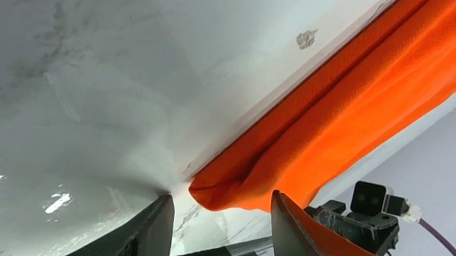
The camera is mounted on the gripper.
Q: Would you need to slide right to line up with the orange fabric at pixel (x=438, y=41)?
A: yes
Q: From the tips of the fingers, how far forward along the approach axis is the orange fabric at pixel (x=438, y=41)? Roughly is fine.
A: around 4 centimeters
